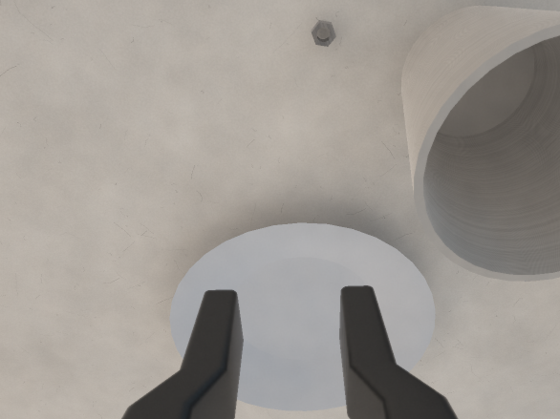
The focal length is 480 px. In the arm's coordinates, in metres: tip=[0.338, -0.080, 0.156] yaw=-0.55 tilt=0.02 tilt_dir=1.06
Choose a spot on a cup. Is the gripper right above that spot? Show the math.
Cup: pixel (512, 139)
Where the gripper would land: (291, 138)
Error right in the picture ≈ 0.103 m
Error up in the picture ≈ 0.004 m
Picture right, in the arm's axes = (cos(yaw), sin(yaw)) = (cos(-0.55), sin(-0.55)) = (0.853, -0.523)
Picture up, in the arm's axes = (-sin(yaw), cos(yaw)) = (0.523, 0.853)
Move = error right * picture right + error up * picture up = 0.103 * (0.853, -0.523) + 0.004 * (0.523, 0.853) = (0.090, -0.050) m
Target = tip + move = (0.338, -0.080) + (0.090, -0.050) = (0.428, -0.130) m
Length of the move = sqrt(0.090^2 + (-0.050)^2) = 0.103 m
Lined up (within 0.02 m)? 0.103 >= 0.02, so no
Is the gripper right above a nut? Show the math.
Nut: pixel (328, 39)
Where the gripper would land: (291, 138)
Error right in the picture ≈ 0.017 m
Error up in the picture ≈ 0.049 m
Picture right, in the arm's axes = (cos(yaw), sin(yaw)) = (cos(-0.55), sin(-0.55)) = (0.853, -0.523)
Picture up, in the arm's axes = (-sin(yaw), cos(yaw)) = (0.523, 0.853)
Move = error right * picture right + error up * picture up = 0.017 * (0.853, -0.523) + 0.049 * (0.523, 0.853) = (0.040, 0.033) m
Target = tip + move = (0.338, -0.080) + (0.040, 0.033) = (0.378, -0.047) m
Length of the move = sqrt(0.040^2 + 0.033^2) = 0.052 m
Lined up (within 0.02 m)? 0.052 >= 0.02, so no
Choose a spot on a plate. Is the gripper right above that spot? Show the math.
Plate: pixel (305, 307)
Where the gripper would land: (291, 138)
Error right in the picture ≈ 0.005 m
Error up in the picture ≈ -0.115 m
Picture right, in the arm's axes = (cos(yaw), sin(yaw)) = (cos(-0.55), sin(-0.55)) = (0.853, -0.523)
Picture up, in the arm's axes = (-sin(yaw), cos(yaw)) = (0.523, 0.853)
Move = error right * picture right + error up * picture up = 0.005 * (0.853, -0.523) + (-0.115) * (0.523, 0.853) = (-0.056, -0.101) m
Target = tip + move = (0.338, -0.080) + (-0.056, -0.101) = (0.282, -0.181) m
Length of the move = sqrt((-0.056)^2 + (-0.101)^2) = 0.115 m
Lined up (within 0.02 m)? 0.115 >= 0.02, so no
